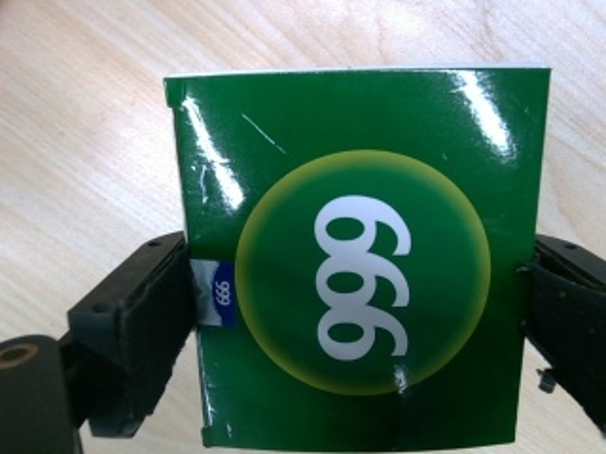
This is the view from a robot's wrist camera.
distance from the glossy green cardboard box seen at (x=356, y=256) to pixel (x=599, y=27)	5.5 in.
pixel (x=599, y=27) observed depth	5.6 in.
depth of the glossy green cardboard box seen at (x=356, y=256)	3.0 in.
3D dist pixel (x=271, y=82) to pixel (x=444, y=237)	1.6 in.
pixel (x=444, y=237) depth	2.9 in.
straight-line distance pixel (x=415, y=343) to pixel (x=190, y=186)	2.0 in.
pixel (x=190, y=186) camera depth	2.9 in.
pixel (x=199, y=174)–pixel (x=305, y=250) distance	0.9 in.
